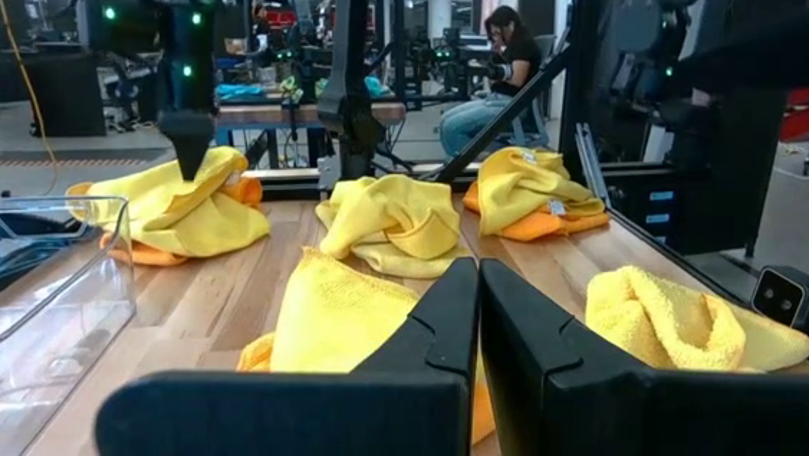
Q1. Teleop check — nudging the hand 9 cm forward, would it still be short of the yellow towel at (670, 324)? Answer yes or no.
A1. yes

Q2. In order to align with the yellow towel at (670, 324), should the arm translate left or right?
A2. Right, I think.

